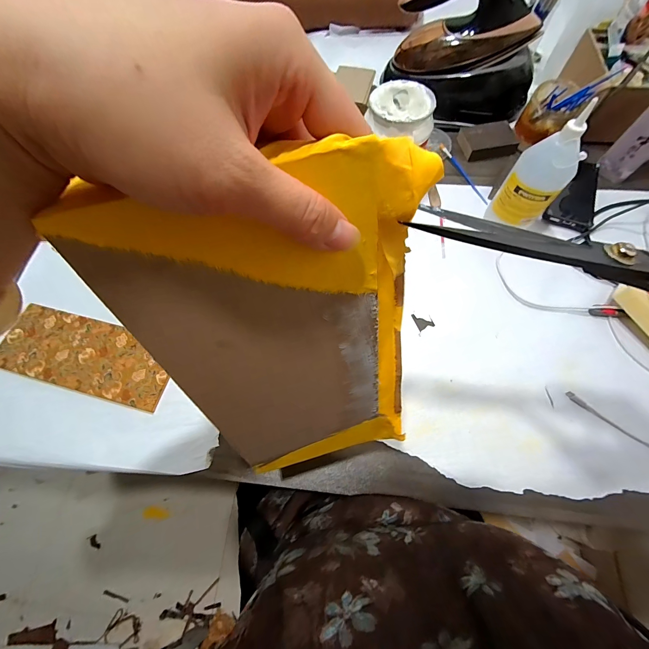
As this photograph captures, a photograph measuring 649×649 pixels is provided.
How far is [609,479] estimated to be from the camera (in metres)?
0.371

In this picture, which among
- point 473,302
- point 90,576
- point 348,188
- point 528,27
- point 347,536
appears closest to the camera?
point 348,188

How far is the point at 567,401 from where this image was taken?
0.408 meters

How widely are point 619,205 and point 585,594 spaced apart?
63.2cm

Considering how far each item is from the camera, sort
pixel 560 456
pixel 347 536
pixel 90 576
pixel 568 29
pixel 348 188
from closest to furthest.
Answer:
pixel 348 188, pixel 347 536, pixel 560 456, pixel 568 29, pixel 90 576

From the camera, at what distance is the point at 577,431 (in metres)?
0.394

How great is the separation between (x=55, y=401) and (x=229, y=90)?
1.731 feet

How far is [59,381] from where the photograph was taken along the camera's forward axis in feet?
1.425

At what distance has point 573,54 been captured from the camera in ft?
2.008

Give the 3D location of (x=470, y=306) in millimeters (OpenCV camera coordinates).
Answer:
(234, -29, 470)

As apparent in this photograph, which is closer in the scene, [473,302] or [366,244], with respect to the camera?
[366,244]

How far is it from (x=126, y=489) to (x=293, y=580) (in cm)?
112.8

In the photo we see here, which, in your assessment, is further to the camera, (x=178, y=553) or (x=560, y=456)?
(x=178, y=553)

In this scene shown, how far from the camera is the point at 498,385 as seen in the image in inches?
16.63

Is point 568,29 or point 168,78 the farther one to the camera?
point 568,29

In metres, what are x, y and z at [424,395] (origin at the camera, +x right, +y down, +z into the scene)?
(0.144, 0.102, 0.419)

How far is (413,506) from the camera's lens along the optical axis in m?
0.340

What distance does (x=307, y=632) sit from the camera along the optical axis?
0.582ft

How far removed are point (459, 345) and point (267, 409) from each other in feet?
1.077

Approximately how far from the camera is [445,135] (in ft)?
2.006

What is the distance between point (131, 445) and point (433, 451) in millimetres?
414

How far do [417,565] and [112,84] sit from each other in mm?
319

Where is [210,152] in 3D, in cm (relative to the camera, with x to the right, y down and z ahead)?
(-3.3, -5.0, 8.5)
